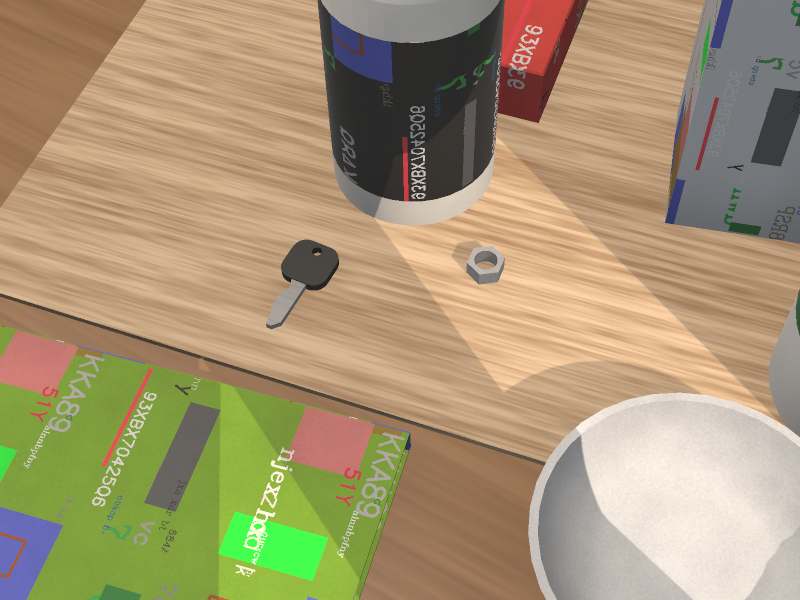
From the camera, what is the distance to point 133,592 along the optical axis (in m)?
0.390

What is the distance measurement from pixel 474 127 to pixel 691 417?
13.2 centimetres

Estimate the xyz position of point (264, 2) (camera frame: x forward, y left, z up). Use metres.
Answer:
(0.561, 0.063, 0.137)

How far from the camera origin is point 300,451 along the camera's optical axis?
0.418 m

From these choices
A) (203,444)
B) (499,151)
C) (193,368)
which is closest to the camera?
(203,444)

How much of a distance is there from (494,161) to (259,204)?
9.8 centimetres

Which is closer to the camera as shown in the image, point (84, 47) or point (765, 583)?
point (765, 583)

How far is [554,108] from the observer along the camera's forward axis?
520 mm

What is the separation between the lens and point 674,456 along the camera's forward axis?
16.29 inches

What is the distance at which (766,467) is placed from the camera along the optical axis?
0.405 m

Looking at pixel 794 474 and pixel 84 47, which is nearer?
pixel 794 474

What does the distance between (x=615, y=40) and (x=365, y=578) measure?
0.895 feet

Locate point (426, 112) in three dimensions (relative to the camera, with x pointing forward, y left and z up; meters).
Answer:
(0.432, -0.009, 0.067)

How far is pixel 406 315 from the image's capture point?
46.0 centimetres

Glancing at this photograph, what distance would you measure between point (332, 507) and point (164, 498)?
0.057 m

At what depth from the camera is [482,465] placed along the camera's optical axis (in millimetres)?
427

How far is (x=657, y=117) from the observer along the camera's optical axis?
516 mm
